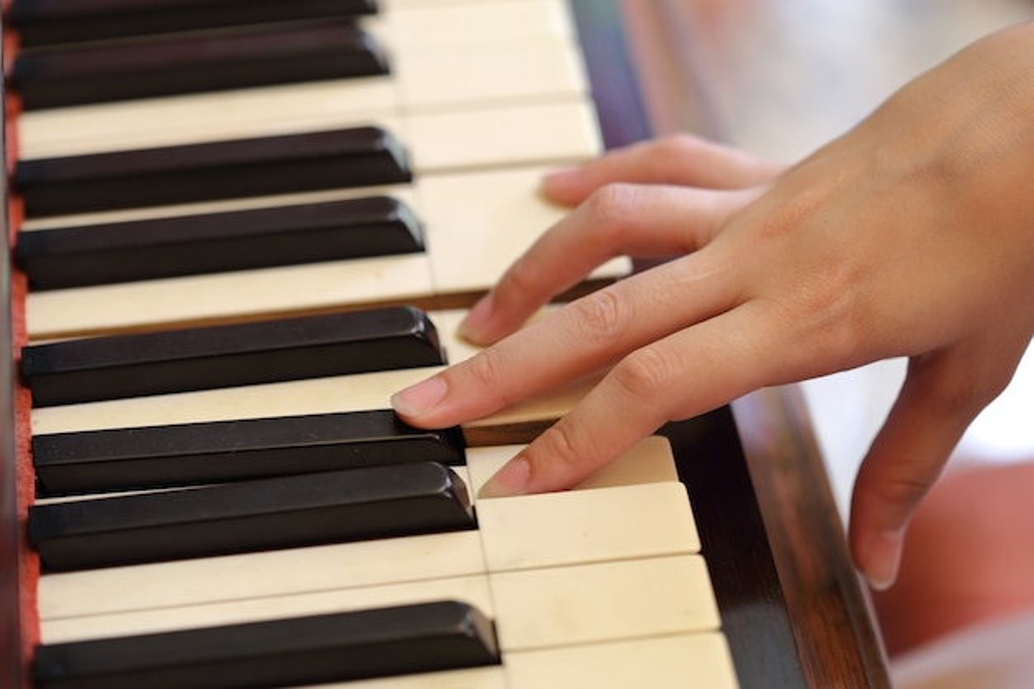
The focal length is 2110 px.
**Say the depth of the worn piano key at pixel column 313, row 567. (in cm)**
45.2 cm

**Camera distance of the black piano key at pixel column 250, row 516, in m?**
0.455 m

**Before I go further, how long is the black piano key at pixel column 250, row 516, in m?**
0.096 m

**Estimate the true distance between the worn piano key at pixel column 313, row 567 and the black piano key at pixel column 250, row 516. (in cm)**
1.8 cm

